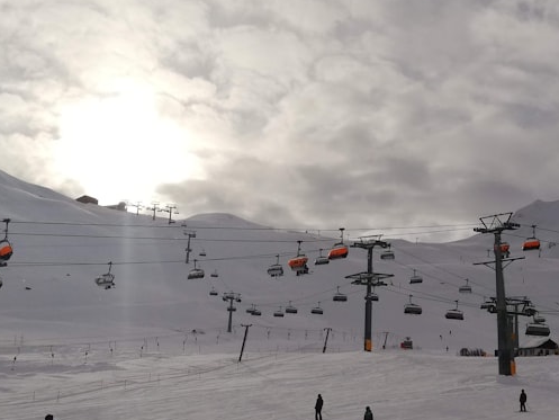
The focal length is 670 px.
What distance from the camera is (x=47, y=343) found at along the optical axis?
5628cm

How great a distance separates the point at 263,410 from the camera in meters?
26.3

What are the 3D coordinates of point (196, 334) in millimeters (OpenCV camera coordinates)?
(-8162, 12596, 66268)

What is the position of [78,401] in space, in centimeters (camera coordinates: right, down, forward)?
(-876, 847, 2941)

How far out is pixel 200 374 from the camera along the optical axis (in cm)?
3809

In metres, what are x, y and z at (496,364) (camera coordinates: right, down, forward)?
(13.58, 9.69, 39.93)

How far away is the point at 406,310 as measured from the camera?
5335 cm

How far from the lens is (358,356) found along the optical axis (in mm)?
41490

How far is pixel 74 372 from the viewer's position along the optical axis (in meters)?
39.7

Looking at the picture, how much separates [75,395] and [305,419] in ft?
40.7

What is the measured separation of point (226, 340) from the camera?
63.7 m

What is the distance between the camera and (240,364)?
136 feet

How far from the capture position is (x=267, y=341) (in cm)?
6610
